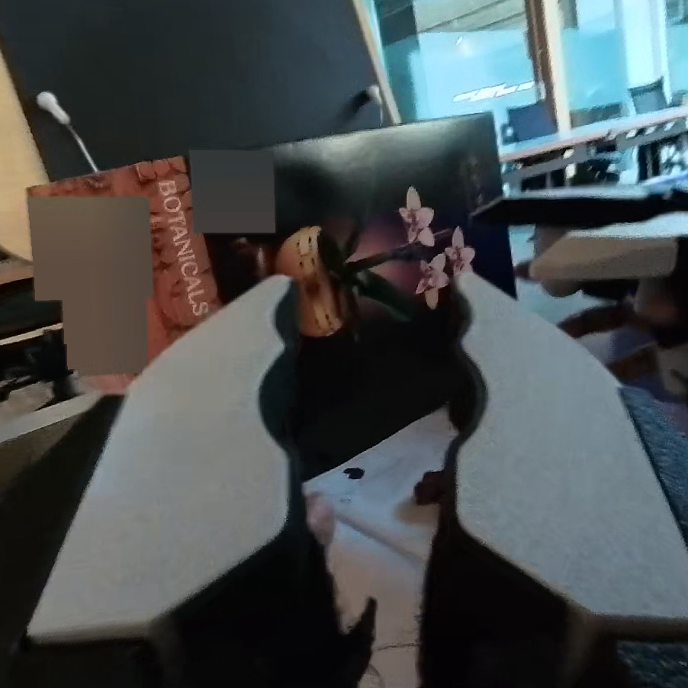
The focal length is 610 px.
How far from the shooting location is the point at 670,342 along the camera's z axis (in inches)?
10.61

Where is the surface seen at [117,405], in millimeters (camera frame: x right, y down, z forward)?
(-33, 9, 94)

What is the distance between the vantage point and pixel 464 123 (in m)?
0.405

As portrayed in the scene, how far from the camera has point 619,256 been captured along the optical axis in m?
0.231

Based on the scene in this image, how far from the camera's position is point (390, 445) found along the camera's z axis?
15.10 inches

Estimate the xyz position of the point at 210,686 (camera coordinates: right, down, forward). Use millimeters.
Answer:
(-12, 32, 60)

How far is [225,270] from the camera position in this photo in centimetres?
31.4

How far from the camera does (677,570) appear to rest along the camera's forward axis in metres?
0.066

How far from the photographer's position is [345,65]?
0.506 meters

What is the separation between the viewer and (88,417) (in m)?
0.091

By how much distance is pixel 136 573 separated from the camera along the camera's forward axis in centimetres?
7.0
